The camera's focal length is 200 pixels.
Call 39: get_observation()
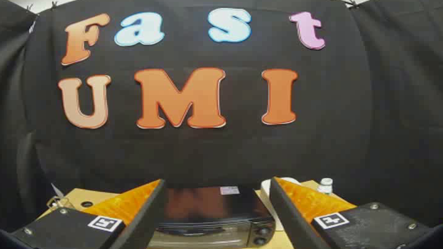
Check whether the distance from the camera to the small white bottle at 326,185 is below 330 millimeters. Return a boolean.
False
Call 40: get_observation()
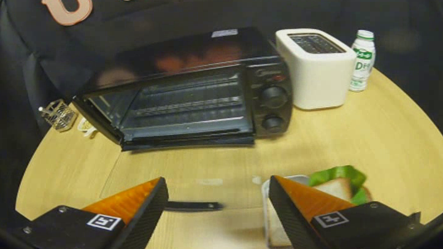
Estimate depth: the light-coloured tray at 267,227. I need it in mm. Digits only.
257
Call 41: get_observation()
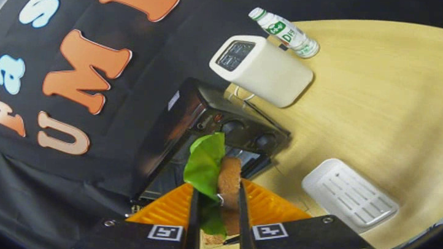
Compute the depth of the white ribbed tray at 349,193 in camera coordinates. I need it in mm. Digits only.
214
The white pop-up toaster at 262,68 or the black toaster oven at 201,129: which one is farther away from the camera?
white pop-up toaster
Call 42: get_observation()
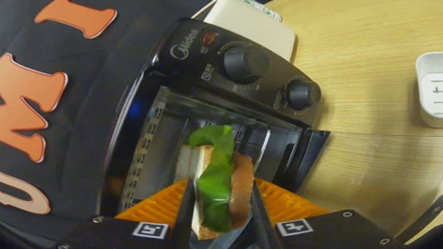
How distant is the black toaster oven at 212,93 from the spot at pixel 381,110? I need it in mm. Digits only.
162
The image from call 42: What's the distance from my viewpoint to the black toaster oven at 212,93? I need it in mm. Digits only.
152
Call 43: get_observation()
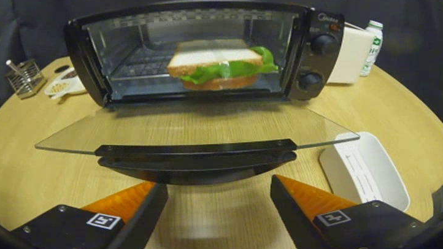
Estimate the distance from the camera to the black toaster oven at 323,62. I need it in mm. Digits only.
246
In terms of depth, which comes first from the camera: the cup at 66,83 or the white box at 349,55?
white box
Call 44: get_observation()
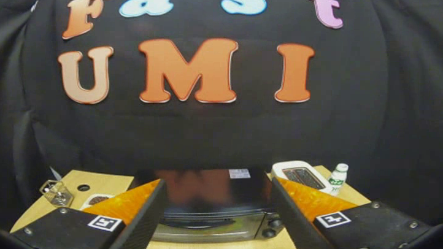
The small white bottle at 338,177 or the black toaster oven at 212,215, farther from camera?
small white bottle
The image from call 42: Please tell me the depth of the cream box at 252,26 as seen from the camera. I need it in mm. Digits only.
264
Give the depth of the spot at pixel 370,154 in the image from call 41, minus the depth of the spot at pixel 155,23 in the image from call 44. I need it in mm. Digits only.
-395
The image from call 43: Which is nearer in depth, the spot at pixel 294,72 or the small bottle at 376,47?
spot at pixel 294,72
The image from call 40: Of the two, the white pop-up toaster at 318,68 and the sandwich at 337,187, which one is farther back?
white pop-up toaster
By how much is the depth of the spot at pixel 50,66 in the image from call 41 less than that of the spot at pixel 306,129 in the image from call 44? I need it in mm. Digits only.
263
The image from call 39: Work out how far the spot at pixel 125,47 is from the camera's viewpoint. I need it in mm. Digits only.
719
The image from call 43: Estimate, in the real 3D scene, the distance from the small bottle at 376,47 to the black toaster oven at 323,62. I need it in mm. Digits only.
294
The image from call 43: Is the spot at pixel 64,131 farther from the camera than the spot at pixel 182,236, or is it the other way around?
spot at pixel 64,131
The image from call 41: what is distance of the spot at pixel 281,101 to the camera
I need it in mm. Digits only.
411
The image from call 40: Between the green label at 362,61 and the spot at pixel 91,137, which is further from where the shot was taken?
spot at pixel 91,137
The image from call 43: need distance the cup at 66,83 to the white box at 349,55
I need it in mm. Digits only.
656
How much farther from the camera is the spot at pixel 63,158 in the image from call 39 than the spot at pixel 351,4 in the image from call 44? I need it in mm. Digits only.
122
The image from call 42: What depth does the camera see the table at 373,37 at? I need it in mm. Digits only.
166
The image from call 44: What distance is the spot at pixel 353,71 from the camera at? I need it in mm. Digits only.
721
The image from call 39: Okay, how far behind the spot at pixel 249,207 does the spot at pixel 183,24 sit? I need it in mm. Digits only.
253
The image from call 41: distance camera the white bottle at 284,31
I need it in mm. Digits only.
374
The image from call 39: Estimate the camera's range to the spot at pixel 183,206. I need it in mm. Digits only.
483
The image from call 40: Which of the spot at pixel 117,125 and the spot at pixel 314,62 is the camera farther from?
spot at pixel 117,125
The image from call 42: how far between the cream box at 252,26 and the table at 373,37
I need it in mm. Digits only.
174
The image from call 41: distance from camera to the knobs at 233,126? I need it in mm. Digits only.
306
